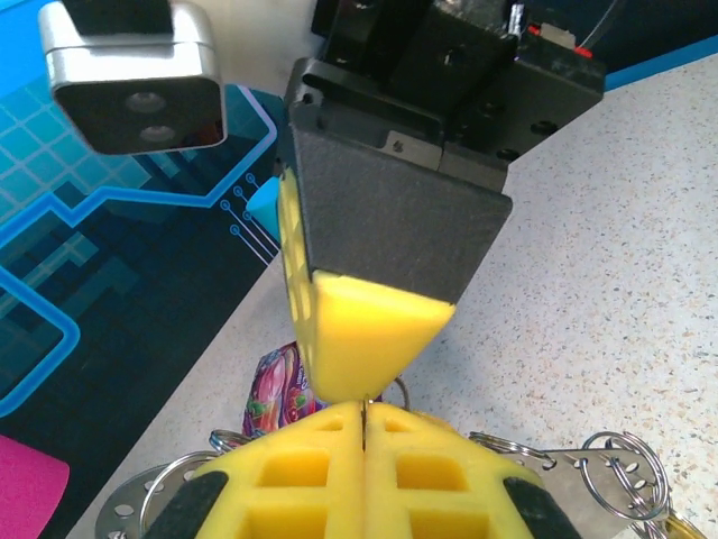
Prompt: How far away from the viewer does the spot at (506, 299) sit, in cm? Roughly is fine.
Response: About 39 cm from the camera.

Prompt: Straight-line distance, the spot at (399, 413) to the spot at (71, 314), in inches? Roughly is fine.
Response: 23 in or so.

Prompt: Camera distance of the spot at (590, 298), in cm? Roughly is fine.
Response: It's about 34 cm away.

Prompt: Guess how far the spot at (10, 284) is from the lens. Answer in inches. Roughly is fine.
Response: 20 in.

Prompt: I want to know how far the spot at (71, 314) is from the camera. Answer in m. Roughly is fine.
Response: About 0.54 m.

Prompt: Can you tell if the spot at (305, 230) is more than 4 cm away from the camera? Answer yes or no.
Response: Yes.

